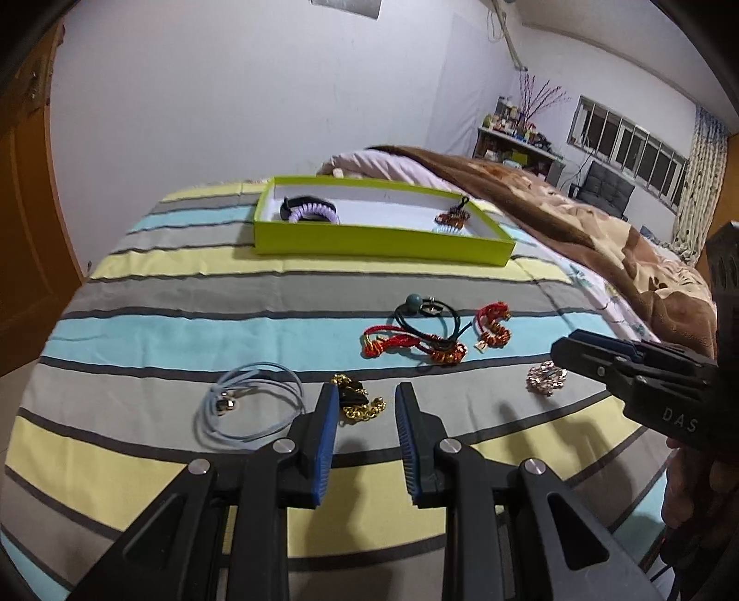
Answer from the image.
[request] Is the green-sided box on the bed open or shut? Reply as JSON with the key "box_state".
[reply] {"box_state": "open"}
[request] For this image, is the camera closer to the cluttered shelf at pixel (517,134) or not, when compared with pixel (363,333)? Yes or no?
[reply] No
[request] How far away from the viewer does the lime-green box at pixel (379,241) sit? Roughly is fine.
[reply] 10 inches
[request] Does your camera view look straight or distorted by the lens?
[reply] Distorted, with a wide-angle fisheye look
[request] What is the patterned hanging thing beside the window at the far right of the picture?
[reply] It is a curtain.
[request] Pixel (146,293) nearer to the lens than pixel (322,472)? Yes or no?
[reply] No
